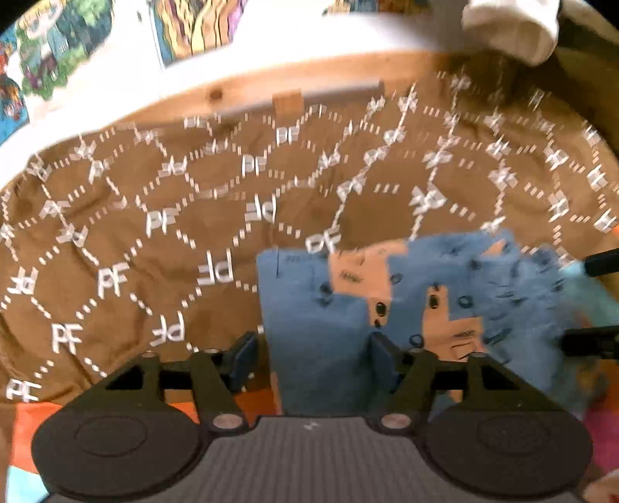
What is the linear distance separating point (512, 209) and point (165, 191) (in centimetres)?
35.6

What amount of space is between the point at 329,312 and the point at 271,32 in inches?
18.82

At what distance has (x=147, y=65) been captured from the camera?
0.339 metres

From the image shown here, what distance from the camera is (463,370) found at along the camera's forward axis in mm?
85

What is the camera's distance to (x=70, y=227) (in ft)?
0.694

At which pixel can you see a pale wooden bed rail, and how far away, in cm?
[216,93], 35.8 cm

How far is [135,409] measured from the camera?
5.5 centimetres

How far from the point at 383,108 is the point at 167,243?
0.346 metres

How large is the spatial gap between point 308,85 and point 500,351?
0.431 metres

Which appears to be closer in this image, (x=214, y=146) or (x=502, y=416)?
(x=502, y=416)

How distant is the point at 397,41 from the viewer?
403 millimetres

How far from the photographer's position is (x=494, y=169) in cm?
24.6

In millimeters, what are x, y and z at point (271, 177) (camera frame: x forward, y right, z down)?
(319, -47, -104)

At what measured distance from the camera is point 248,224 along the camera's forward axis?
250 millimetres

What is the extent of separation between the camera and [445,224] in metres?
0.220

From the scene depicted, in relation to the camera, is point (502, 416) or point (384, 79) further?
point (384, 79)

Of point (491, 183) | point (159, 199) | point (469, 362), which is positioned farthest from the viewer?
point (159, 199)

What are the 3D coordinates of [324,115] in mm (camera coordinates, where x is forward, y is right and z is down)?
(379, 18, -223)
